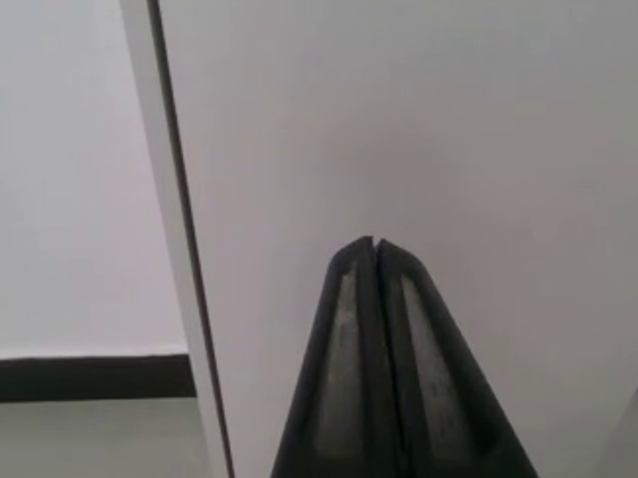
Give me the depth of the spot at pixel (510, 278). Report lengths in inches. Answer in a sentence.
The estimated depth of the spot at pixel (510, 278) from the camera is 12.5 inches.

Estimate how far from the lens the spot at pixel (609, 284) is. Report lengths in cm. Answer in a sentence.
The spot at pixel (609, 284) has a depth from the camera of 32.8 centimeters.

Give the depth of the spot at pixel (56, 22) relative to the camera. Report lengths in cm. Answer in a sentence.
From the lens, the spot at pixel (56, 22) is about 53.7 centimeters away.

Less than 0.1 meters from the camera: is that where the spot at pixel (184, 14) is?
No.

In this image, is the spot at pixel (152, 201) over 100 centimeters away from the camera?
No.

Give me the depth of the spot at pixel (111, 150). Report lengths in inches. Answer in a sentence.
In camera coordinates, the spot at pixel (111, 150) has a depth of 23.9 inches.

